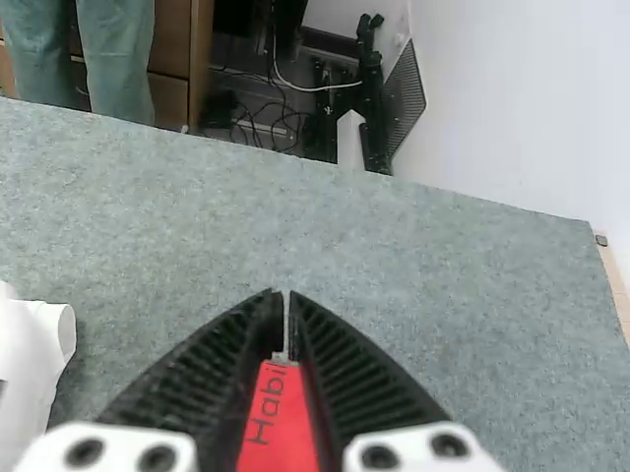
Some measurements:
**From this vantage point, how far off is the spot at pixel 250,226? No need to be exact. Write numbers in words.**
forty-two centimetres

**Need to know the nearer one: the spot at pixel 156,164 or the spot at pixel 416,101.**
the spot at pixel 156,164

**Is the spot at pixel 345,20 less than 87 centimetres out from the lens?**
no

